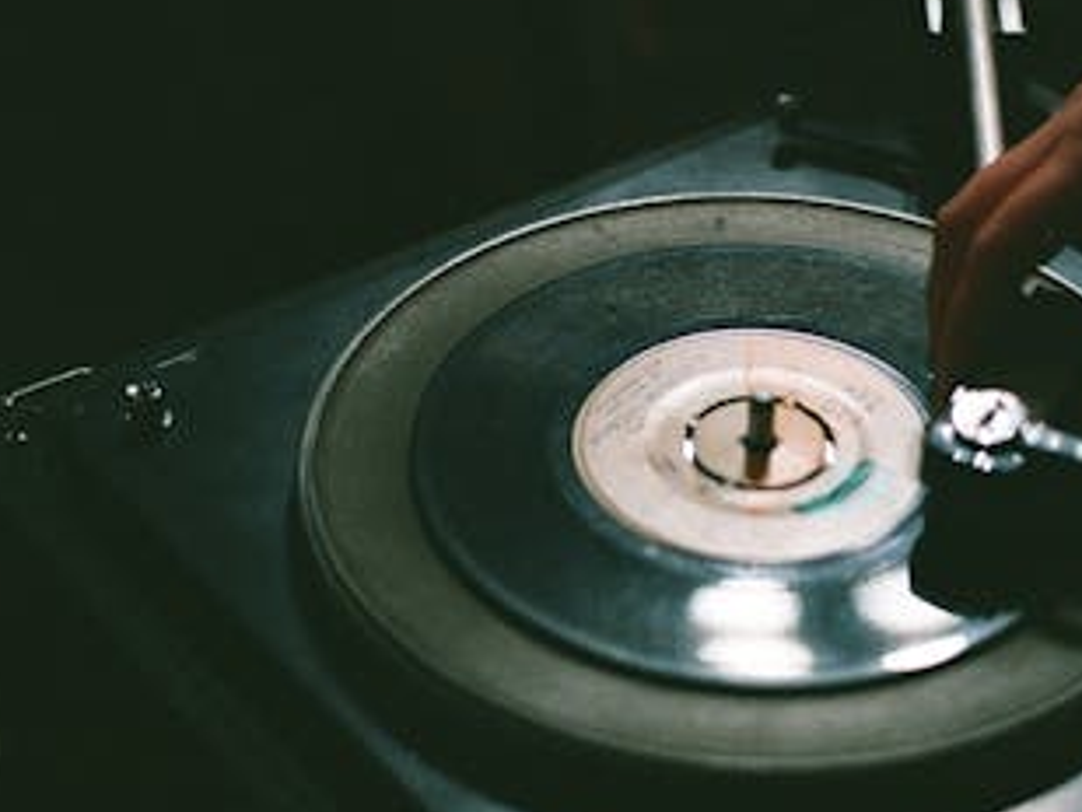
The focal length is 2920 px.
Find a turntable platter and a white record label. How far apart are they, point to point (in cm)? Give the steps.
Turntable platter: at (677, 498), depth ≈ 73.9 cm
White record label: at (754, 446), depth ≈ 76.1 cm
Difference across the image ≈ 2.3 cm
Depth difference = 76.1 − 73.9 = 2.2 cm
Total distance = √(difference across the image² + depth difference²) = √(2.3² + 2.2²) = 3.2 cm
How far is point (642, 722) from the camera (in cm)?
66.1
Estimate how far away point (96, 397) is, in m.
0.755
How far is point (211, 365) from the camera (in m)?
0.772
